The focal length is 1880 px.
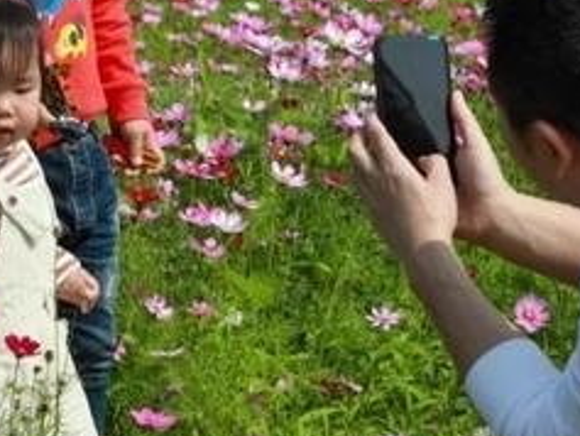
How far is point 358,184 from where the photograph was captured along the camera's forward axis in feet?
9.91

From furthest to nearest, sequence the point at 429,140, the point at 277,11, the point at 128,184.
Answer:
the point at 277,11 > the point at 128,184 > the point at 429,140

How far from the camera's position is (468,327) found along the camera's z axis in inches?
112

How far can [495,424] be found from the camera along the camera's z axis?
2753 millimetres

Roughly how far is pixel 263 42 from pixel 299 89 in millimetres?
218

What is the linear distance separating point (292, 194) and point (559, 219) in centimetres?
136

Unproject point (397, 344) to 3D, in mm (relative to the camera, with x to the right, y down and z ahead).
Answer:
(228, 268, 4044)

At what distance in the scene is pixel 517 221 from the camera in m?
3.25

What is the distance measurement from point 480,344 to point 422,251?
0.55 feet

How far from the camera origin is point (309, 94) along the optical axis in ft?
17.1

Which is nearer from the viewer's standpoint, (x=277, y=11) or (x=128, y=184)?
(x=128, y=184)

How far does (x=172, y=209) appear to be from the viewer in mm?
4393

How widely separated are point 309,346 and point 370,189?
1.15m

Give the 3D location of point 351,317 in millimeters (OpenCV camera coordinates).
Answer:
(133, 216, 4130)

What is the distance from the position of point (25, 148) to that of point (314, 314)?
1.01m

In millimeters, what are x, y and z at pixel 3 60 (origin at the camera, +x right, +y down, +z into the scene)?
(-491, -271, 3194)

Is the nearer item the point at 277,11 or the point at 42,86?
the point at 42,86

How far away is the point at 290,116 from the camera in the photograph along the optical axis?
4.96 meters

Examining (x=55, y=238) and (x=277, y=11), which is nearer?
(x=55, y=238)

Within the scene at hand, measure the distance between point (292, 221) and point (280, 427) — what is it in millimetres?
805

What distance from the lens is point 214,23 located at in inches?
240

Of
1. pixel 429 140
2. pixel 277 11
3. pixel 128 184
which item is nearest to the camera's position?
pixel 429 140

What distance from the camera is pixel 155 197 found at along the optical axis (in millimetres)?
4257
